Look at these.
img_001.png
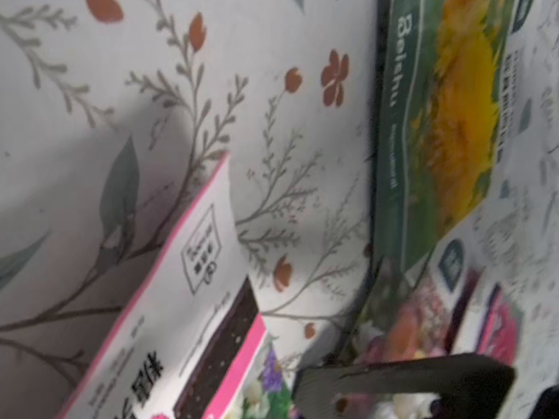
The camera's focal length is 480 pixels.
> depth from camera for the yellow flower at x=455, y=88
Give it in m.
0.255
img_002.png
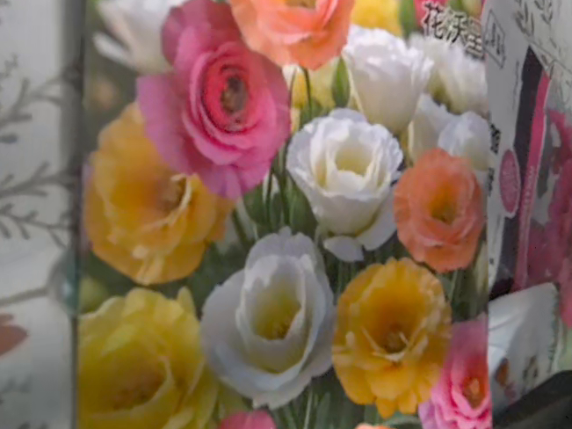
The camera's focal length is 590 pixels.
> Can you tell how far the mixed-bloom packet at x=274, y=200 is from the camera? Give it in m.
0.124
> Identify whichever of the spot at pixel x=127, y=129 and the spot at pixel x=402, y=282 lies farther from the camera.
spot at pixel x=402, y=282
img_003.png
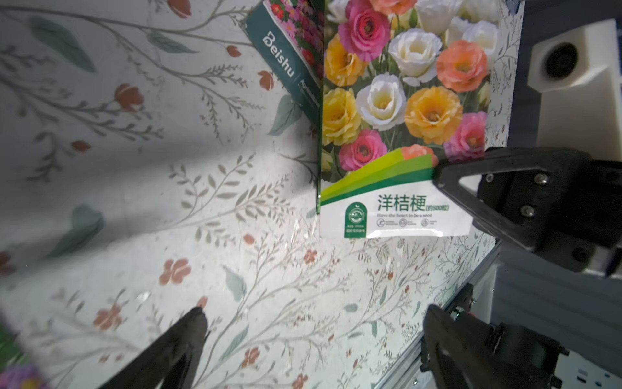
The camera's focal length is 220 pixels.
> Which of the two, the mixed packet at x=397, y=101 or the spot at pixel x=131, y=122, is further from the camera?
mixed packet at x=397, y=101
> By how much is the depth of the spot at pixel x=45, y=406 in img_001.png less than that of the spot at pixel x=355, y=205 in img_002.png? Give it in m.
0.042
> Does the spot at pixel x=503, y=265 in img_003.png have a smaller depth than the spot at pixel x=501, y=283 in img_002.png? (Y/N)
N.
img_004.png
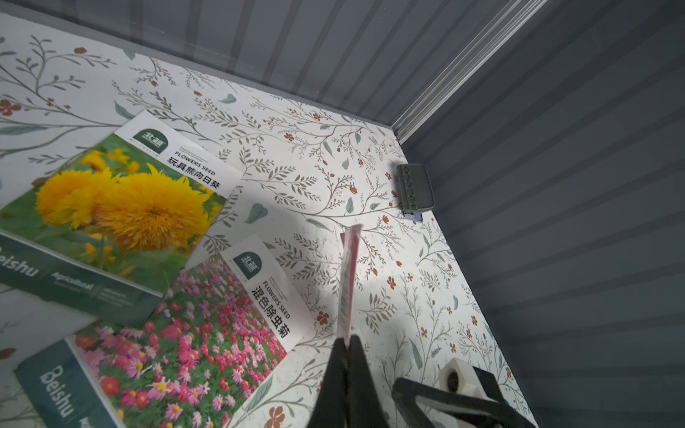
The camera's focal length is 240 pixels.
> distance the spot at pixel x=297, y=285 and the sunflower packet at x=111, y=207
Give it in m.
0.177
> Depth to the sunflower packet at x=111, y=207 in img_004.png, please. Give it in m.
0.201
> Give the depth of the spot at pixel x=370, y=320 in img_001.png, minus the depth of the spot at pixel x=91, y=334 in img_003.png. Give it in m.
0.106
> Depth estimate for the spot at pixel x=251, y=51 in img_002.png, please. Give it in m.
0.122
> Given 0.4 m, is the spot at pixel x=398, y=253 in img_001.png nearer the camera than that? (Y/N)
Y.
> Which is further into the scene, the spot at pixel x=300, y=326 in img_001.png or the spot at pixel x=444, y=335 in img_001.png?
spot at pixel x=444, y=335 in img_001.png
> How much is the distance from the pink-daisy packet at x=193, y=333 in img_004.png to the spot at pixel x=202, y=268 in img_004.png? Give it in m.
0.052
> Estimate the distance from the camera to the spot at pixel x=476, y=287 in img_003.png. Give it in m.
0.521
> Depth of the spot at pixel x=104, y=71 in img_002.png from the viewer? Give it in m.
0.105
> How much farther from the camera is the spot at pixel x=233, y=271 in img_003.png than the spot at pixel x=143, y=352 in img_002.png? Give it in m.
0.048
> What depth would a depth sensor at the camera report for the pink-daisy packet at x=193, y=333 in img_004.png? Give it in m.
0.194
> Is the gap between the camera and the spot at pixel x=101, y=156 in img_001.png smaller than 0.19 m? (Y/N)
Y.
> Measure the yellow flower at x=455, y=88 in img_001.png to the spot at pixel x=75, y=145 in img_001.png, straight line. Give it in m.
0.197
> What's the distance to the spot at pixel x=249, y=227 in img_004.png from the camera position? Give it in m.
0.266
